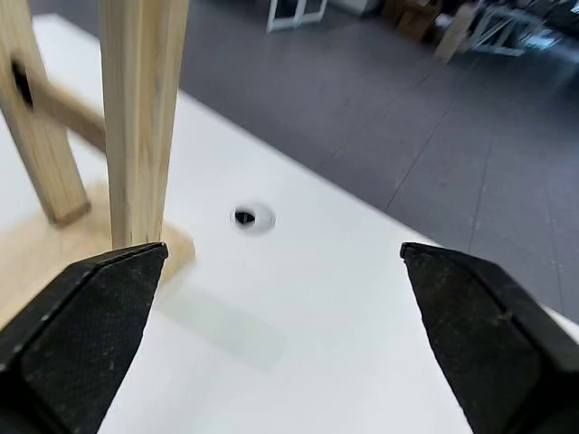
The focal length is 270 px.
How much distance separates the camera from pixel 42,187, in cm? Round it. 24
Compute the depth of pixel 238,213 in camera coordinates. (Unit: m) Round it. 0.35
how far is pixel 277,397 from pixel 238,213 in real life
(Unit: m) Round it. 0.21
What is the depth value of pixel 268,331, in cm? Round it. 26
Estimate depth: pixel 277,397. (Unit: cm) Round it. 23
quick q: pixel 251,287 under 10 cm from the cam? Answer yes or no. No
